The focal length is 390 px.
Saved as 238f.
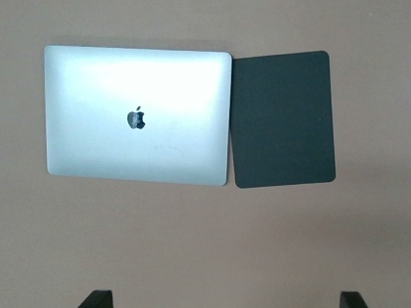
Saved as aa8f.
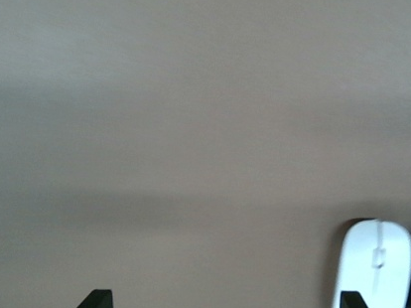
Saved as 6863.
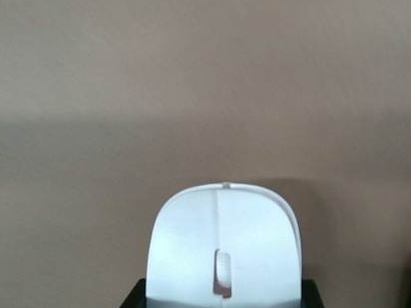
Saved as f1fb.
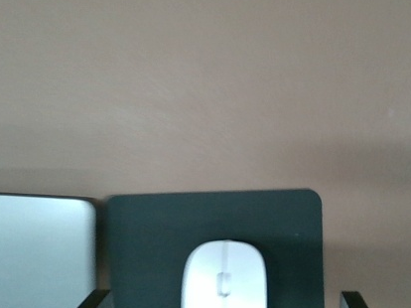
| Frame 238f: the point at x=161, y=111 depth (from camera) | 632 mm |
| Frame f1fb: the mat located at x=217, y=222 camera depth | 272 mm |
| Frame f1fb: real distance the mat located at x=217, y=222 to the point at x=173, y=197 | 36 mm |
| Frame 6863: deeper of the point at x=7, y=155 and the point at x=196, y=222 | The point at x=7, y=155 |
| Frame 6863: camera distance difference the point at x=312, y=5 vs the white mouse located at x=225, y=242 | 28 mm |
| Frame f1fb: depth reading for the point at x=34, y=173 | 299 mm |
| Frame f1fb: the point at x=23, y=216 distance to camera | 289 mm |
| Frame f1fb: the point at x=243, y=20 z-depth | 266 mm |
